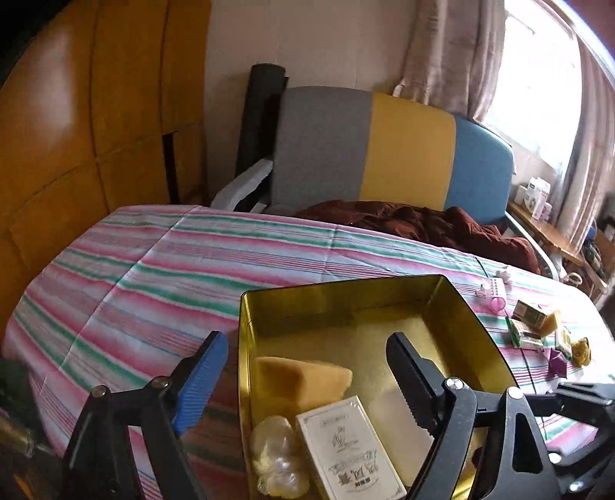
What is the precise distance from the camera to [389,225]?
64.1 cm

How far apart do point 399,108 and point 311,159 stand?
438 millimetres

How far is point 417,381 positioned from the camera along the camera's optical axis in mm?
77

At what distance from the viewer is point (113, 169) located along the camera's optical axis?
1.855 feet

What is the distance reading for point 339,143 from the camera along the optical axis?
83.5 cm

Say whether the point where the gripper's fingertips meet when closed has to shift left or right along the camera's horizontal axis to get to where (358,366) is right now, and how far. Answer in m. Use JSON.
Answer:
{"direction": "right", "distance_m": 0.058}

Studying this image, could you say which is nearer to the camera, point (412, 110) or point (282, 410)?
point (282, 410)

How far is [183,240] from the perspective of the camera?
0.41 meters

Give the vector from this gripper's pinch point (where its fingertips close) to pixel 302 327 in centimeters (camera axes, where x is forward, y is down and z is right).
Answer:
(14.9, 3.5, -0.4)

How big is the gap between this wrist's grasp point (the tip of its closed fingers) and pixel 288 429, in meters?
0.09

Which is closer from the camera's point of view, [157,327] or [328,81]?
[157,327]

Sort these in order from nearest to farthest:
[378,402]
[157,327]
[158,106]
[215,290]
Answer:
1. [378,402]
2. [157,327]
3. [215,290]
4. [158,106]

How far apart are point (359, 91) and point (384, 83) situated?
25.1 centimetres

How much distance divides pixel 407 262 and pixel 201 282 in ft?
1.14

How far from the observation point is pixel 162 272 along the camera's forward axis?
33.5 centimetres

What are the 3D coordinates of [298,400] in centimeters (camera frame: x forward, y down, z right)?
(16.7, 10.4, -0.6)

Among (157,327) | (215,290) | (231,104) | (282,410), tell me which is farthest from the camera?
(231,104)

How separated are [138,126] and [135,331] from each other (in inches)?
32.99

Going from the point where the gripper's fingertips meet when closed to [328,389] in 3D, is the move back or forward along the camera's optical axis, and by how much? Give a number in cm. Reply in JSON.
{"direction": "forward", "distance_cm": 4.9}

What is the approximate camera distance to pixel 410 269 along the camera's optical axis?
1.265ft

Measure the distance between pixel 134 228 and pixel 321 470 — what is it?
0.57 m

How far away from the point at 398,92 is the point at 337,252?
99.3 cm

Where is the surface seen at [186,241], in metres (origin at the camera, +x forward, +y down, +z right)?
(0.405, -0.053, -0.225)

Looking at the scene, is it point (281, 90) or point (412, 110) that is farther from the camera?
point (281, 90)

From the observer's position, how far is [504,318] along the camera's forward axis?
0.996ft

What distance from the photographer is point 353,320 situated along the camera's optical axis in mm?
291

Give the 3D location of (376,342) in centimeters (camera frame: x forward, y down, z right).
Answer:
(26.7, 8.8, 8.5)
